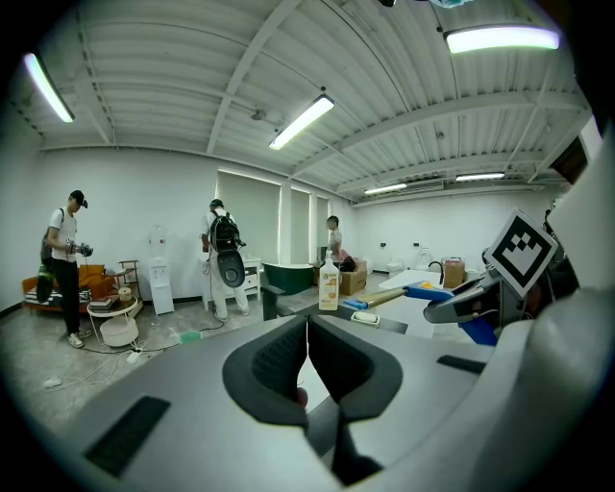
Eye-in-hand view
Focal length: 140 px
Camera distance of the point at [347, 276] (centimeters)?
304.8
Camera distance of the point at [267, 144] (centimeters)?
248.8
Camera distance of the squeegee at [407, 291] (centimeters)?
19.0
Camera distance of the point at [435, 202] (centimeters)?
362.2
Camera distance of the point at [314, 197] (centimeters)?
445.5
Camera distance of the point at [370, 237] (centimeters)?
526.1
